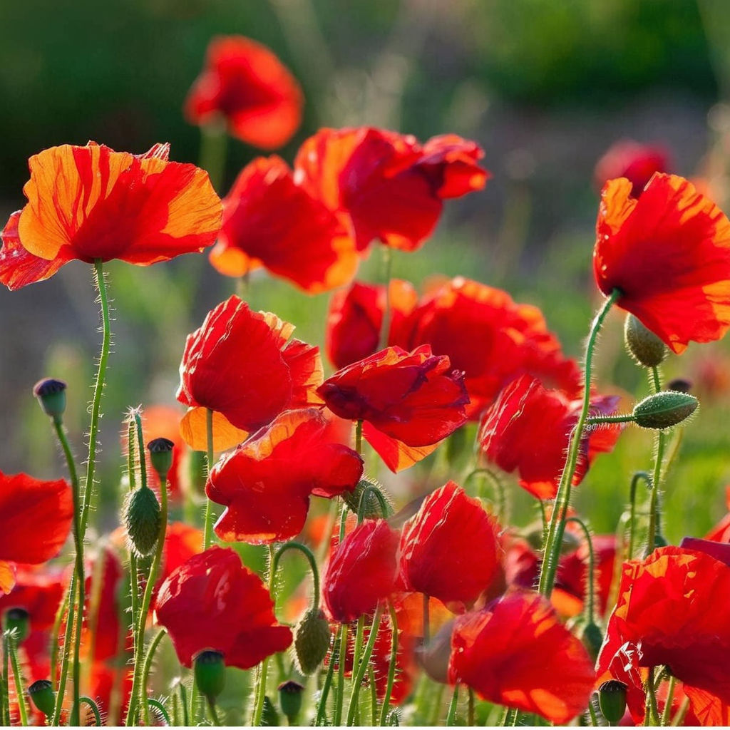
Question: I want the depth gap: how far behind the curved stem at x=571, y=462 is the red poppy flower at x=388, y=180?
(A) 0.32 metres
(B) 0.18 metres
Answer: (B)

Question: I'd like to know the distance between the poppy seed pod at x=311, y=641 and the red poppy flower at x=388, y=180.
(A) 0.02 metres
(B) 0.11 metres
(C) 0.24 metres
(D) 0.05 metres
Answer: (C)

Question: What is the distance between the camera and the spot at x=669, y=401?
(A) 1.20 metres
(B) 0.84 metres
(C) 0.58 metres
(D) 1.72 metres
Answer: (C)

